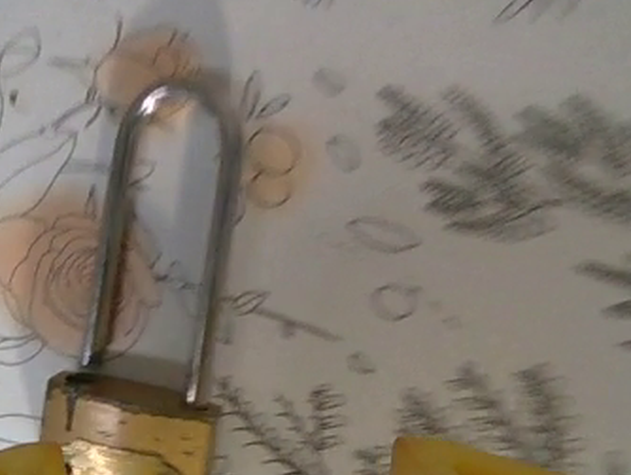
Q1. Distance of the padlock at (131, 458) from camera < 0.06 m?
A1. No.

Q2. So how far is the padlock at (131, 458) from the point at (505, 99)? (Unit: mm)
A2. Approximately 85 mm.

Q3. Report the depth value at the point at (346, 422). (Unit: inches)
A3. Approximately 5.0 in.

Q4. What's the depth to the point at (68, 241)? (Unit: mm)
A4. Approximately 129 mm.

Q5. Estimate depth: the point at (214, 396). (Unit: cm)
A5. Approximately 12.9 cm.

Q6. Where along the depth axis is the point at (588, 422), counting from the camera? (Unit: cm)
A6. Approximately 12.4 cm.

